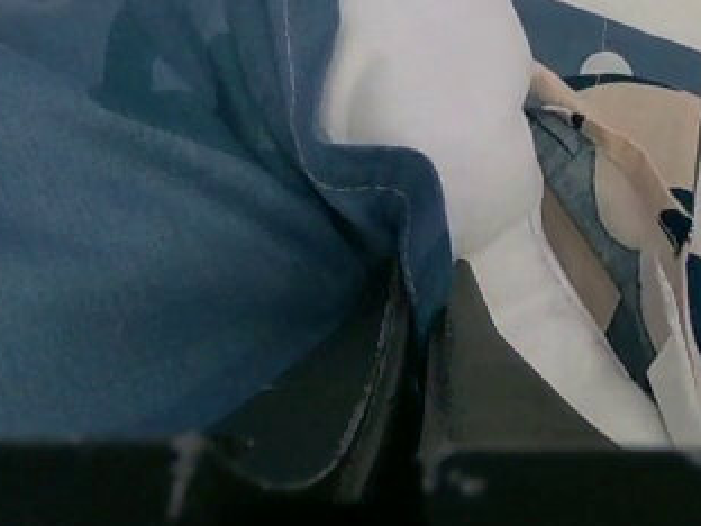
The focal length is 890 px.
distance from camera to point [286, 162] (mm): 163
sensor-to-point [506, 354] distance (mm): 100
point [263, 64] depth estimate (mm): 166
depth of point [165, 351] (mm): 160
